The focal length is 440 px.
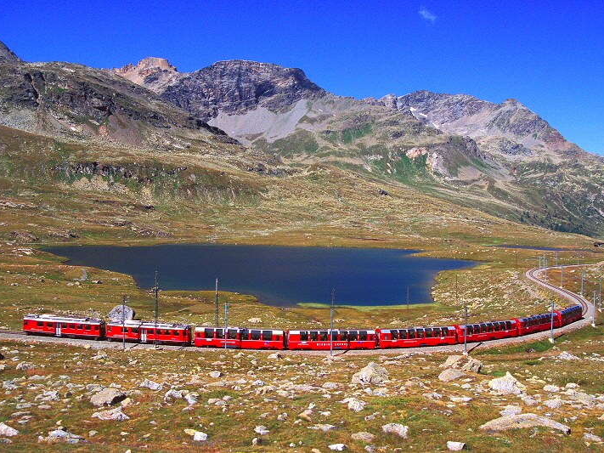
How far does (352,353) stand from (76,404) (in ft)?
118

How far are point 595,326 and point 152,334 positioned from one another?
218 feet

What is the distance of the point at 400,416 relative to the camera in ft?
92.2

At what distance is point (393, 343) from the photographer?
60.8 m

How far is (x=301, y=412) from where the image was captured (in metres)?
29.3

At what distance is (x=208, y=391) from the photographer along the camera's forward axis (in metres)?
34.1

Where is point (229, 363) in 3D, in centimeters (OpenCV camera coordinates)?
(-778, 1476, 4764)

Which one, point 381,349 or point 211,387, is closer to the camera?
point 211,387

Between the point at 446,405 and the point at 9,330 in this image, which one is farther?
the point at 9,330

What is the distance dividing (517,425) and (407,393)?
9.77 m

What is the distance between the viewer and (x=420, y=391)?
34.9 m

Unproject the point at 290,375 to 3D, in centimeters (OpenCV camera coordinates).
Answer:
(-107, 1426, 4245)

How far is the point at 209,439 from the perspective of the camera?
24.4 m

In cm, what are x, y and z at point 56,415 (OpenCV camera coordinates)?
(-1500, 1154, 2690)

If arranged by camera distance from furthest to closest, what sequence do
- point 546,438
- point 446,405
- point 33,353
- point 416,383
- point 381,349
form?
point 381,349 > point 33,353 > point 416,383 > point 446,405 > point 546,438

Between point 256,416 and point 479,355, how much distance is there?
3861cm

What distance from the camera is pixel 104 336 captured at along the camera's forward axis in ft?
199

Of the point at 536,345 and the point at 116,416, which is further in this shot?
the point at 536,345

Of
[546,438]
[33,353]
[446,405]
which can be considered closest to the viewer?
[546,438]

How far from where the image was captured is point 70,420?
26100 millimetres

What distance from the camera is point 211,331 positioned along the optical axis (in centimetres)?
5816

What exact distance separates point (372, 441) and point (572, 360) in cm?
3434

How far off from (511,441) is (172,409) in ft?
67.5
